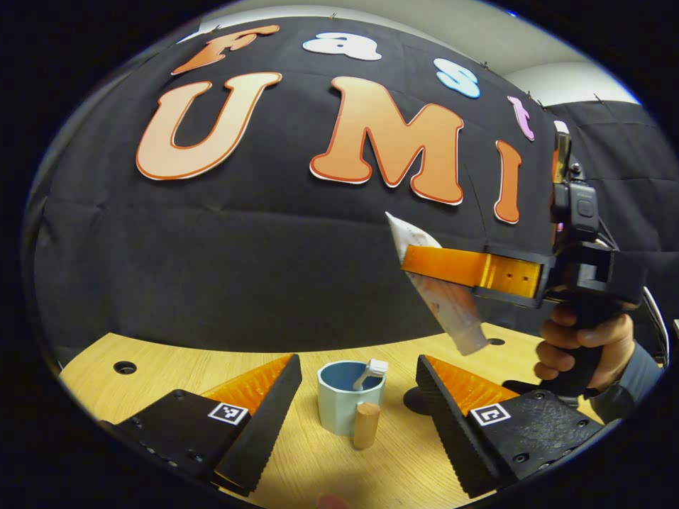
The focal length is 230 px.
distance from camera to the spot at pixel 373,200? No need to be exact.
It's about 41 cm away.

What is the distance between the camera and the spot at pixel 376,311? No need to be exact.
Somewhere near 46 cm.

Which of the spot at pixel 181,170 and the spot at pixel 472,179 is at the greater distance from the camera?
That's the spot at pixel 472,179.

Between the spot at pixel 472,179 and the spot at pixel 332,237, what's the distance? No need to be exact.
~40 cm

